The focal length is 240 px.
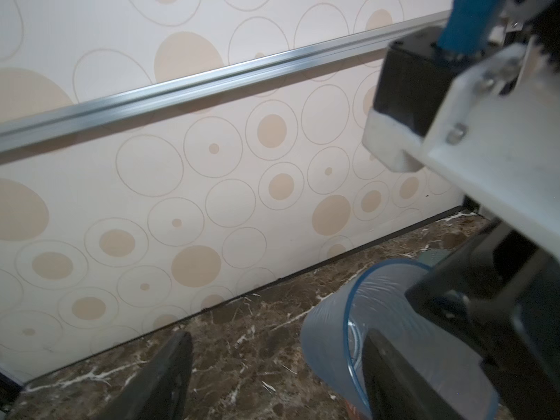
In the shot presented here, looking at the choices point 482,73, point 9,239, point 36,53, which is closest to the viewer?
point 482,73

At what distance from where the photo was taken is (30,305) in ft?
1.433

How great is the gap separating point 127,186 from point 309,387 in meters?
0.439

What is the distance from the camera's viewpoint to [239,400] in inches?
15.01

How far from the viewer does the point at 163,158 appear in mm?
406

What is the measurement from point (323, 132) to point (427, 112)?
0.411 metres

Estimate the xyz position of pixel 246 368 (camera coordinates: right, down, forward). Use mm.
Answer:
(-60, 265, 421)

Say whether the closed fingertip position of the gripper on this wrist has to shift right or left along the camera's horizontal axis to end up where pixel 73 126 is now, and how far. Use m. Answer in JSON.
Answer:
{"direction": "left", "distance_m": 0.283}

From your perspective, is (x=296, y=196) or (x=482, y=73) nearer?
(x=482, y=73)

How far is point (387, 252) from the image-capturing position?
58.2cm

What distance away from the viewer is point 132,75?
34.2 cm

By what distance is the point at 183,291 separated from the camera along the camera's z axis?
53.5 cm

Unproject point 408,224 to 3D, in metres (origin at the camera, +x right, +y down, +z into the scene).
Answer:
(0.363, 0.038, 0.672)

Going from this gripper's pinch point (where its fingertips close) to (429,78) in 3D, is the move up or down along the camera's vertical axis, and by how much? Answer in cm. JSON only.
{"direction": "up", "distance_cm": 9.4}

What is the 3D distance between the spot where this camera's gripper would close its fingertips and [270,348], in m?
0.399

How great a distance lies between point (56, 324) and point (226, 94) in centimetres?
54.5

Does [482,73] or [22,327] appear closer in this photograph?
[482,73]

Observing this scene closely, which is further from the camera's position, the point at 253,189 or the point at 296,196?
the point at 296,196

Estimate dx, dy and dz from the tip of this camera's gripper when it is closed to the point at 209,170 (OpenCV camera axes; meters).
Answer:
(-0.130, -0.119, 0.348)

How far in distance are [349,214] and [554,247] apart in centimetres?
53.9

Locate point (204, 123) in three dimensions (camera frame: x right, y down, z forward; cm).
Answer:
(-13.0, -13.9, 40.3)

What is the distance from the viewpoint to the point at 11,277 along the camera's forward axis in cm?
40.6

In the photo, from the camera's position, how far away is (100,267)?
1.482 feet

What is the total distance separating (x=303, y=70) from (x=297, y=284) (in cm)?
41.1

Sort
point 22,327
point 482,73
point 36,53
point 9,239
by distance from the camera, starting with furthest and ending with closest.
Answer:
point 22,327 > point 9,239 > point 36,53 > point 482,73

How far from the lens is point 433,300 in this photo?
0.477 feet

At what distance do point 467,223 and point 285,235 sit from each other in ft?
1.548
